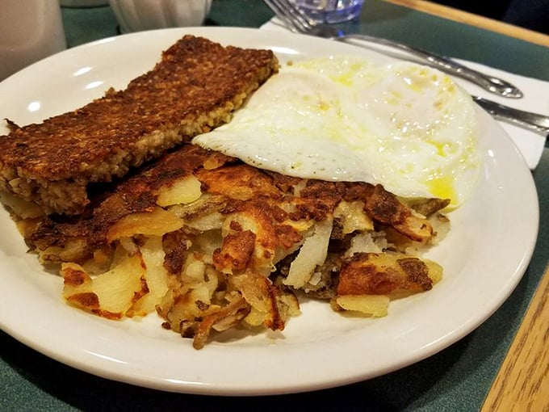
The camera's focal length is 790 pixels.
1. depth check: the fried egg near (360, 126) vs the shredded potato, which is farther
fried egg
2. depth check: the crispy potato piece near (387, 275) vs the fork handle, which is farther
fork handle
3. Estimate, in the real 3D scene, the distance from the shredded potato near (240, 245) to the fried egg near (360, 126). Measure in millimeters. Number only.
113
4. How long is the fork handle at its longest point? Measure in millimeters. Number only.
111
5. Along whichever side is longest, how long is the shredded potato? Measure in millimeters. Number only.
166
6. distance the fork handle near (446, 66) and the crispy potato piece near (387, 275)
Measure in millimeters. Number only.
201
